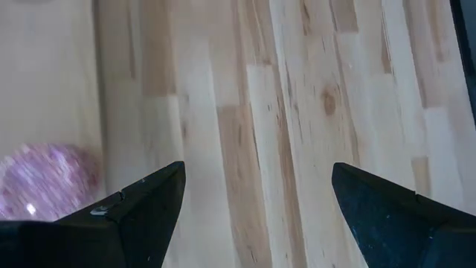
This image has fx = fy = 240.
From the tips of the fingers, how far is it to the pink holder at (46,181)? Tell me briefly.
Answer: Around 16.4cm, I'd say.
